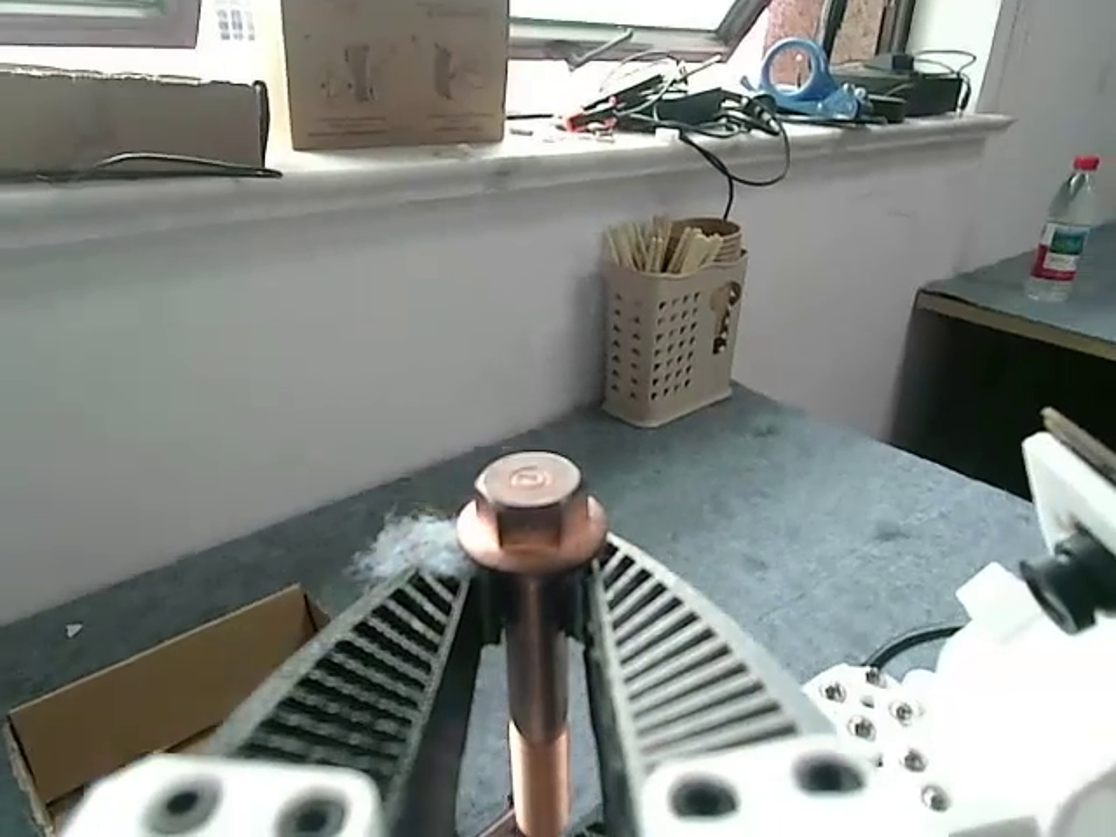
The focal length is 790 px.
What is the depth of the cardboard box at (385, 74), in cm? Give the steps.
Physical span ~ 18.2 cm
Opposite edges: (276, 74), (506, 74)
Span in the image = 506 - 276 = 230 px
Depth = focal length * physical span / span in the image = 790 * 18.2 / 230 = 62.5 cm
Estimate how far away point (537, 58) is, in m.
1.152
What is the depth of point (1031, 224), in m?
1.436
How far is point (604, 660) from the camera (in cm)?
9.8
